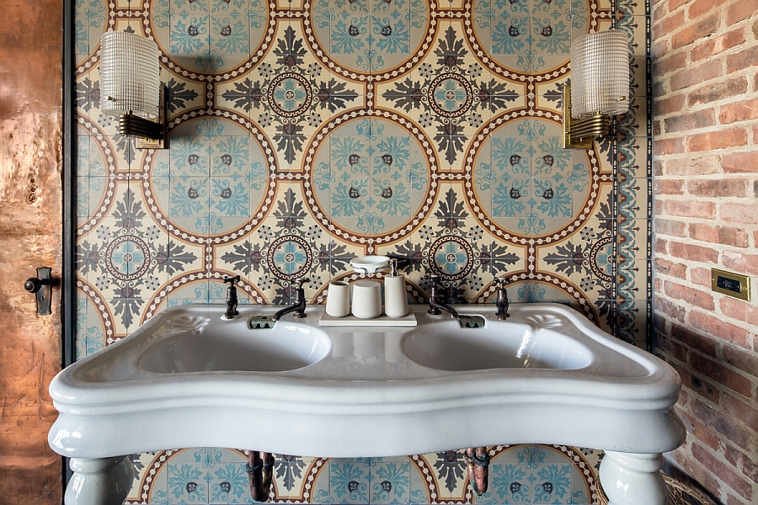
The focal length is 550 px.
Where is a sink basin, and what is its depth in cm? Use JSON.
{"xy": [233, 347], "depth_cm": 153.6}
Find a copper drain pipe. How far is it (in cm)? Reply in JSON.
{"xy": [259, 475], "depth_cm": 152.0}
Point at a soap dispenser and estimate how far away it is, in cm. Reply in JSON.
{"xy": [395, 293], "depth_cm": 150.5}
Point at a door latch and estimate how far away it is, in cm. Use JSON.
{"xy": [41, 289], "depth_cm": 165.9}
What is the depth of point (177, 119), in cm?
166.0
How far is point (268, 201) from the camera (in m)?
1.67
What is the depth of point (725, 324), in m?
1.39
